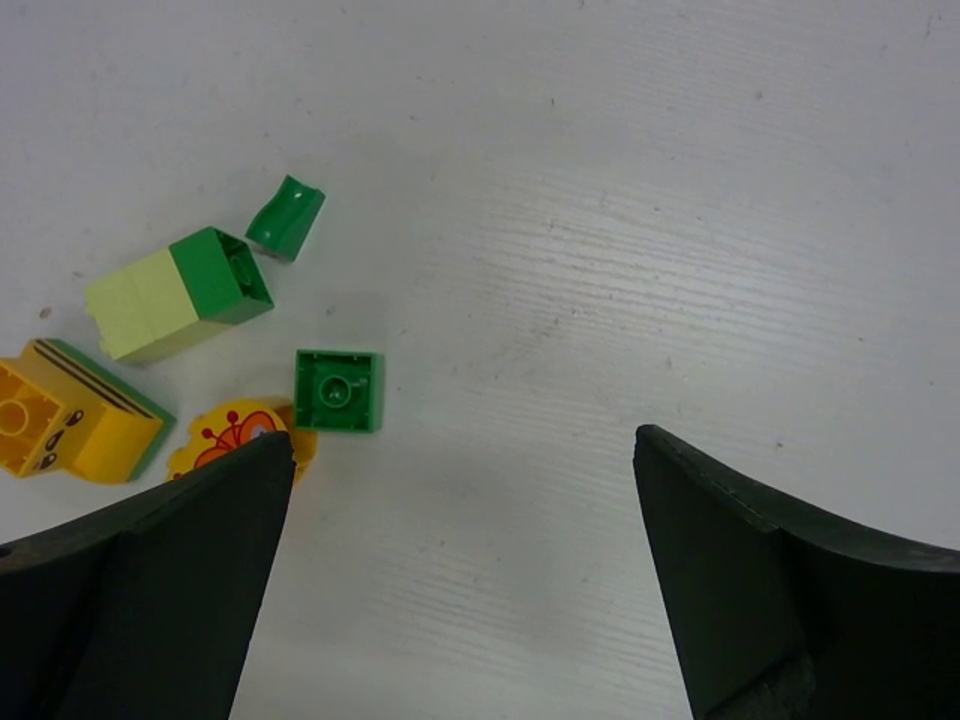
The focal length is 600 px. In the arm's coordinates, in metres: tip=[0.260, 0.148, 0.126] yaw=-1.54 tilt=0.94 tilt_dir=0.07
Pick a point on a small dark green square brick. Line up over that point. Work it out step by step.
Small dark green square brick: pixel (338, 396)
Where the gripper would land: (483, 425)
Error right in the image ≈ -0.059 m
Error up in the image ≈ 0.012 m
Image right, in the arm's axes = (cos(yaw), sin(yaw)) = (cos(-1.54), sin(-1.54)) = (0.031, -1.000)
Image up, in the arm's axes = (-sin(yaw), cos(yaw)) = (1.000, 0.031)
Move = error right × image right + error up × image up = -0.059 × (0.031, -1.000) + 0.012 × (1.000, 0.031) = (0.010, 0.059) m
Target = tip + move = (0.260, 0.148) + (0.010, 0.059) = (0.270, 0.207) m
Length of the move = √(0.010² + 0.059²) = 0.060 m
Lined up before the move (within 0.02 m)? 0.060 ≥ 0.02, so no
